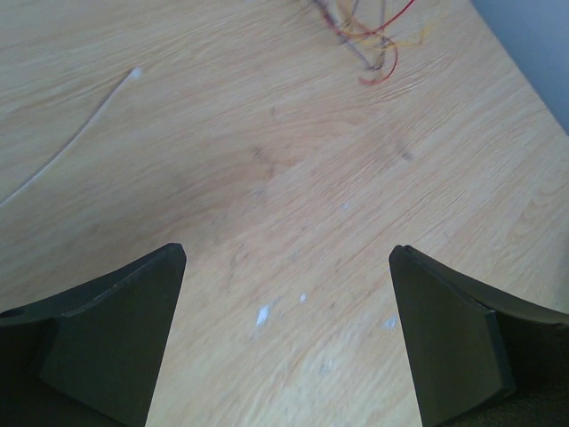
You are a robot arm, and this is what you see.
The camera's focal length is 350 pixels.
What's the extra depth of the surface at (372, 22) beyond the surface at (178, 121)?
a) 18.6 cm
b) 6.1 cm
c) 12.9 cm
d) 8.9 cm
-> c)
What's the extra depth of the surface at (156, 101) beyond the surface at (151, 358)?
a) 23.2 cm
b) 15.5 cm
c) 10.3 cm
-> b)
